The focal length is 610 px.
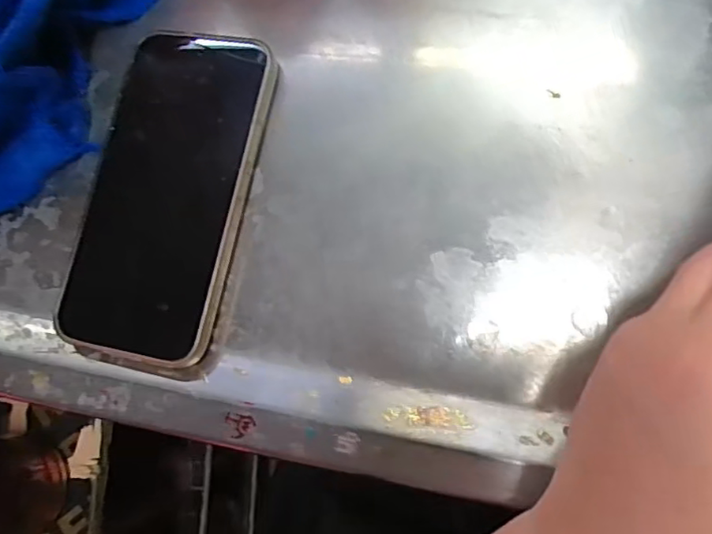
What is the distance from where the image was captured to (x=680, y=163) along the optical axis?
25.4 cm

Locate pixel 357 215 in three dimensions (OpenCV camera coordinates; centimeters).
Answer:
(0.1, -2.3, 27.6)

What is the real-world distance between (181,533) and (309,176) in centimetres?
48.0

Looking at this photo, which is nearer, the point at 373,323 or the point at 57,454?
the point at 373,323

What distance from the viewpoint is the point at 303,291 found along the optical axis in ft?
0.894

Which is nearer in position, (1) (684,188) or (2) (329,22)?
(1) (684,188)

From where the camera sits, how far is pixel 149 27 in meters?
0.307

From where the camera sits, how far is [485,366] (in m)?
0.246

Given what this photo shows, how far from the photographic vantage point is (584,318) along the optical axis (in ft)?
0.792

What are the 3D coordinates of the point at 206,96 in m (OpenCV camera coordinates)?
(-0.072, -0.082, 0.293)

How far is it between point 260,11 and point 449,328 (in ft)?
0.608

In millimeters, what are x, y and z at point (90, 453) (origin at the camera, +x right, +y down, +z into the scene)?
(-197, 139, 456)

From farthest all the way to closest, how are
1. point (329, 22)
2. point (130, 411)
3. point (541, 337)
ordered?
1. point (329, 22)
2. point (130, 411)
3. point (541, 337)

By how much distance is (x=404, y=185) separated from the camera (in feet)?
0.905

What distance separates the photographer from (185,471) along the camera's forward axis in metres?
0.622

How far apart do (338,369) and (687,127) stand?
0.180 m

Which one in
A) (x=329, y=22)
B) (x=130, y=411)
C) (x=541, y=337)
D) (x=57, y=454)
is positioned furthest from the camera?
(x=57, y=454)

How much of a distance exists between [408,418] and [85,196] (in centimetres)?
19.1

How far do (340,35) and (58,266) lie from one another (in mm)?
180

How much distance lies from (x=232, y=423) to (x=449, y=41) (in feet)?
0.654

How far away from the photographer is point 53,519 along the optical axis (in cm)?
43.1

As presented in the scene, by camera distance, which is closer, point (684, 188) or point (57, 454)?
point (684, 188)

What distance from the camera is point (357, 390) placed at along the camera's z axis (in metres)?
0.260
